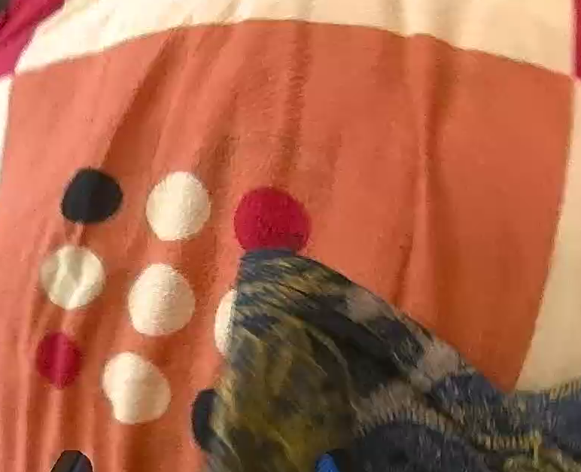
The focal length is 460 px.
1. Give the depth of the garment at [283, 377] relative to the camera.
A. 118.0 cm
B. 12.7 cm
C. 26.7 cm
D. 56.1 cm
B. 12.7 cm
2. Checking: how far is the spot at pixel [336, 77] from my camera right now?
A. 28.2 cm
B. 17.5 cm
B. 17.5 cm
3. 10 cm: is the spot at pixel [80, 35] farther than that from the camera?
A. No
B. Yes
B. Yes
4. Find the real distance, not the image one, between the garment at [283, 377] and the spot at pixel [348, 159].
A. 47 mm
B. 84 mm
B. 84 mm
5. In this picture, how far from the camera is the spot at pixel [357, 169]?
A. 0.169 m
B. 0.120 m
A. 0.169 m
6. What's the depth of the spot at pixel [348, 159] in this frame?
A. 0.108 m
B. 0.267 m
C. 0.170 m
C. 0.170 m
